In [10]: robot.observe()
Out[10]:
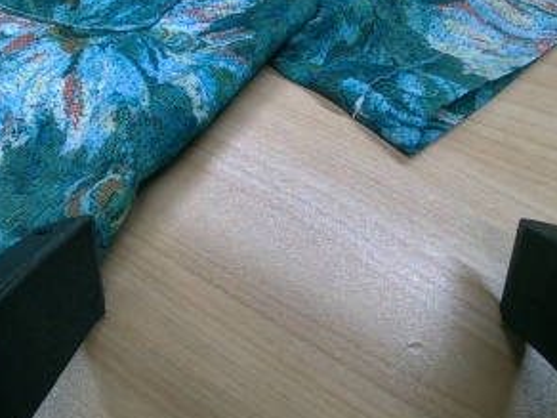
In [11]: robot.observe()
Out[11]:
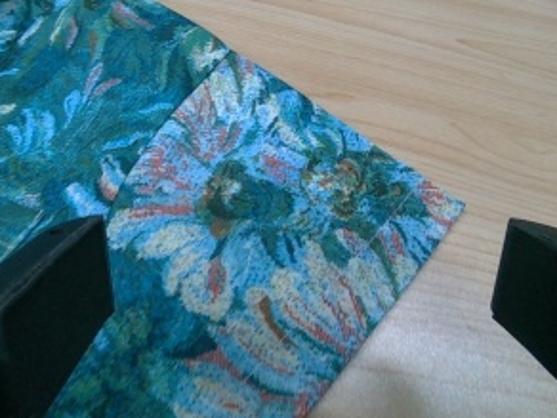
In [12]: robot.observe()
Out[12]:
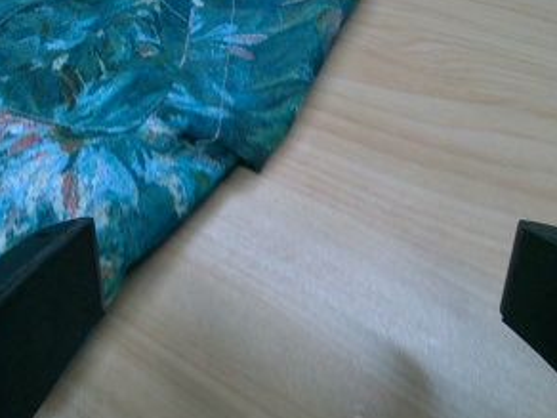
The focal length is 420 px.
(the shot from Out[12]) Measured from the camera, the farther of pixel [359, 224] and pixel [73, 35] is pixel [73, 35].
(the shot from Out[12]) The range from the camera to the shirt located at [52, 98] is 15.7cm.
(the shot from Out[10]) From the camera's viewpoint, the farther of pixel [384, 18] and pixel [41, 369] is pixel [384, 18].
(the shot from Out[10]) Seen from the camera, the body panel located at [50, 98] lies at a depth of 10.8cm.
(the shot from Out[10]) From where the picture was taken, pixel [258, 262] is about 10.2cm away.
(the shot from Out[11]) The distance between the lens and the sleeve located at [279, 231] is 14.6cm.
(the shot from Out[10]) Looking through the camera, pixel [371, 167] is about 11.5cm away.
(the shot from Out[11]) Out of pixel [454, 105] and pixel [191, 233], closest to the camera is pixel [191, 233].
